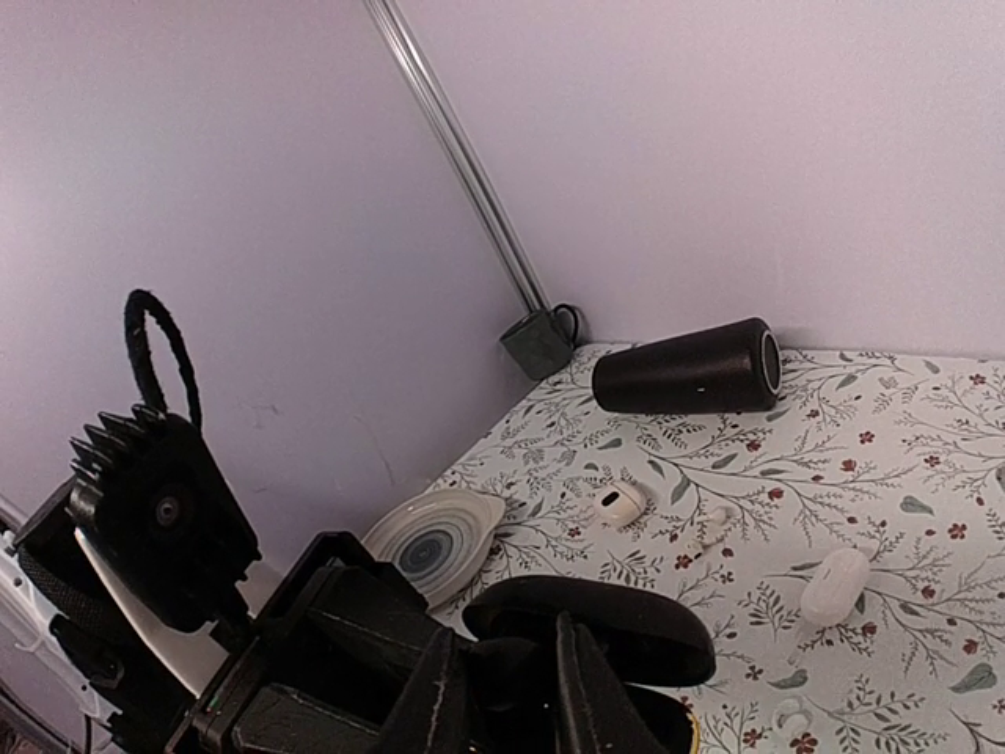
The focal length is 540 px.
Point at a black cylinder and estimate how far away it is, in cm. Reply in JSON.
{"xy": [716, 369], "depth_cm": 51.5}
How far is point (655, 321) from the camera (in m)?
0.74
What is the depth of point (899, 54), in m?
0.32
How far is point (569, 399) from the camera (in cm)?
75.1
